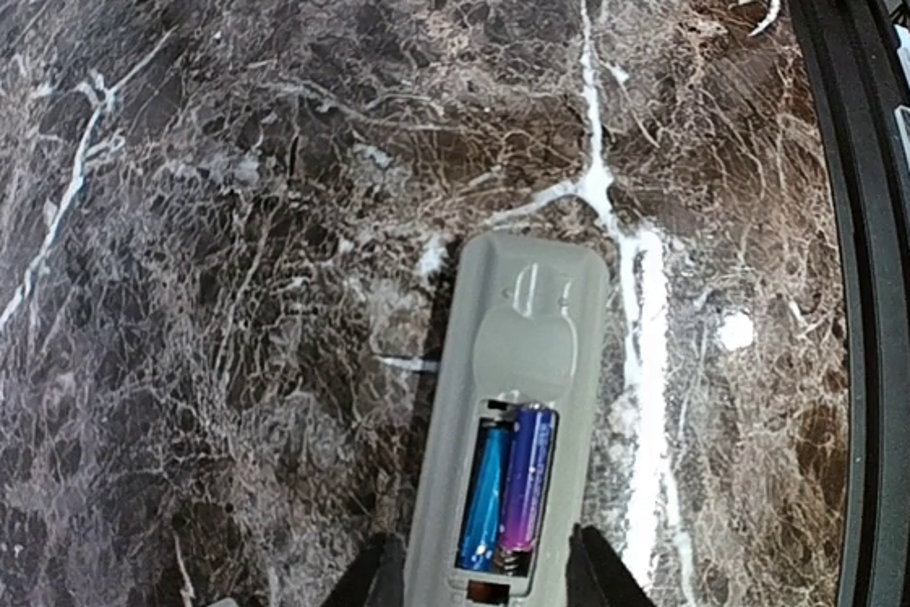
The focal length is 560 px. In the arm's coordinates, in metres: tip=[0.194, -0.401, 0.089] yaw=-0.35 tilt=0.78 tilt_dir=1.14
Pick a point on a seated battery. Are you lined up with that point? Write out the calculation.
Seated battery: pixel (516, 390)
Spot straight below the gripper: (469, 522)
Offset right in the picture: about 0.014 m
Offset up in the picture: about 0.038 m
Picture right, in the arm's axes = (cos(yaw), sin(yaw)) = (cos(-0.35), sin(-0.35)) = (0.939, -0.343)
Picture up, in the arm's axes = (-sin(yaw), cos(yaw)) = (0.343, 0.939)
Move = offset right * picture right + offset up * picture up = 0.014 * (0.939, -0.343) + 0.038 * (0.343, 0.939) = (0.026, 0.031) m
Target = tip + move = (0.194, -0.401) + (0.026, 0.031) = (0.220, -0.370) m
Length of the move = sqrt(0.026^2 + 0.031^2) = 0.040 m
Lined up (within 0.02 m)? 0.040 >= 0.02, so no
